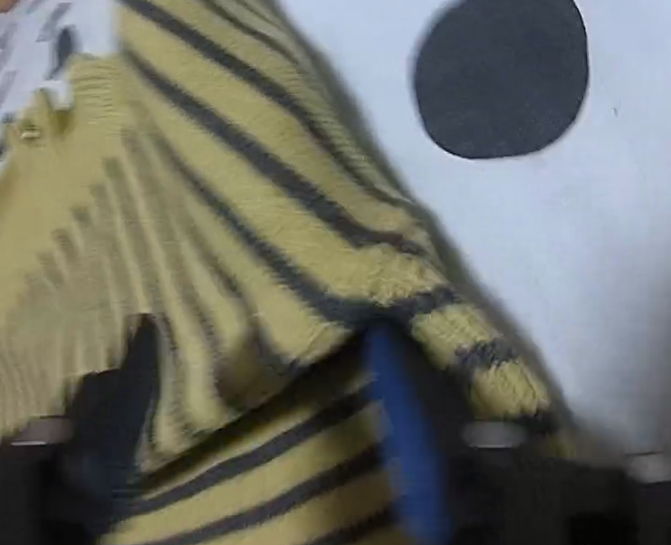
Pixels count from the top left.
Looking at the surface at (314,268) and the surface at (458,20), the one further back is the surface at (458,20).
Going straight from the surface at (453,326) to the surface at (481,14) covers 0.095 m.
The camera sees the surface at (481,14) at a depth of 0.145 m.
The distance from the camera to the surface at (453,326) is 0.105 m.
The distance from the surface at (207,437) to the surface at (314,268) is 0.064 m.
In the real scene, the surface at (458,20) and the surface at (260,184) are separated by 0.076 m, point to point.
